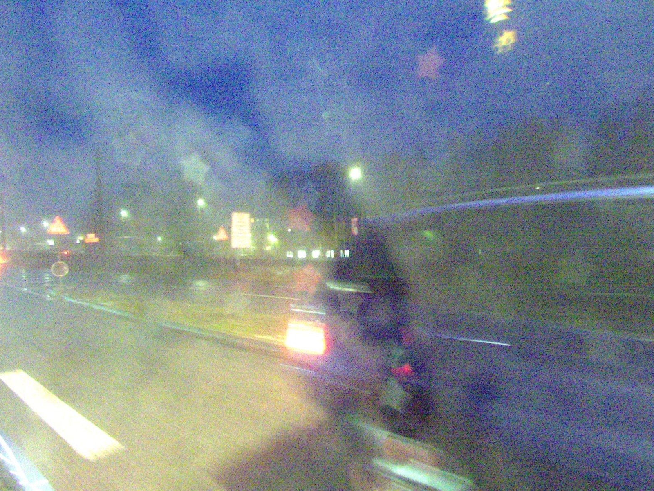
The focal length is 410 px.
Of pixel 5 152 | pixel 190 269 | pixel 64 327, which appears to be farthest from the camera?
pixel 190 269

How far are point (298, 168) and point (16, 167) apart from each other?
53721 millimetres

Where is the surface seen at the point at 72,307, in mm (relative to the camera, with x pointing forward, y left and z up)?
(11719, 7284, -1717)

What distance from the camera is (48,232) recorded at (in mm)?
17135

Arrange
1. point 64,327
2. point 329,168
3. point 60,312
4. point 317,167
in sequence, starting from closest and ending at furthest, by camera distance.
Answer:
1. point 64,327
2. point 60,312
3. point 329,168
4. point 317,167

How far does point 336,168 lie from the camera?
57.1 m

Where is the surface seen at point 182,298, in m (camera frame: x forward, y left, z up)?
(13.75, 4.87, -1.74)

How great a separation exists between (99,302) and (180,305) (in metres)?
3.14

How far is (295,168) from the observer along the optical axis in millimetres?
68558

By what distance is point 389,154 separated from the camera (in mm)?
2319

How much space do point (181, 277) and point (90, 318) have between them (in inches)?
583

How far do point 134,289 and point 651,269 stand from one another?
1905cm

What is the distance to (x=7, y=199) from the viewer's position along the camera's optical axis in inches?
646

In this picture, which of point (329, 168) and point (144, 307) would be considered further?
point (329, 168)

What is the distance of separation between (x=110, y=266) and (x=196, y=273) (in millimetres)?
16956

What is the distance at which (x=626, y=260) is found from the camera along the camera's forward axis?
1609 millimetres

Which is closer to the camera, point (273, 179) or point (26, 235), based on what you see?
point (26, 235)

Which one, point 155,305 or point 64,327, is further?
point 155,305

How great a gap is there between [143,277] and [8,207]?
1112 cm

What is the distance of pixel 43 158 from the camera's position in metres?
16.8

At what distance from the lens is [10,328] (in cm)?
858

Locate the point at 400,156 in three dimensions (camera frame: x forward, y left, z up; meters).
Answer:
(2.01, -0.36, 0.43)

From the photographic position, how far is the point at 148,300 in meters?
12.5
